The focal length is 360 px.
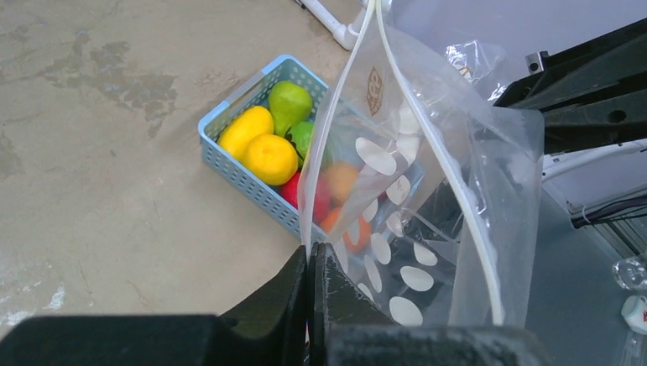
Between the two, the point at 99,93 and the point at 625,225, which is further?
the point at 625,225

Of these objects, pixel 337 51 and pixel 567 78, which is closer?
pixel 567 78

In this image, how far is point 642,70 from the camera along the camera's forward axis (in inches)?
7.85

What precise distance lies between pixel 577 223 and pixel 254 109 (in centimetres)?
76.6

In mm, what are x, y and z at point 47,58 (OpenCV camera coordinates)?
(-389, -176, 519)

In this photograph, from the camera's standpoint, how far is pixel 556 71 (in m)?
0.240

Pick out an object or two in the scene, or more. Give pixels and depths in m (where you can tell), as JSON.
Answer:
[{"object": "basket", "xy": [235, 164], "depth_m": 0.472}, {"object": "whitish zipper", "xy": [332, 110]}]

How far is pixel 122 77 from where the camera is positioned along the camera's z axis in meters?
0.549

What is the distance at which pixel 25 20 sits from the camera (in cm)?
52.8

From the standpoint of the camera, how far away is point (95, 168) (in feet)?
1.585

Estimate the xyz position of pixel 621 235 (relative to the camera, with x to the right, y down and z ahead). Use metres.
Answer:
(0.728, 0.128, 0.844)

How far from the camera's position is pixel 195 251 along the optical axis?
1.605 ft

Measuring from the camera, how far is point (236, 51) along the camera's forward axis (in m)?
0.648

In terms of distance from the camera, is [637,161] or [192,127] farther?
[637,161]

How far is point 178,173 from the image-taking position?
20.55 inches

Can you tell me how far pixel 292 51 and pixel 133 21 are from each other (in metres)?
0.271

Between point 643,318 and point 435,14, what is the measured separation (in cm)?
79.6

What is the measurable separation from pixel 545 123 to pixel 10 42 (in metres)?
0.657
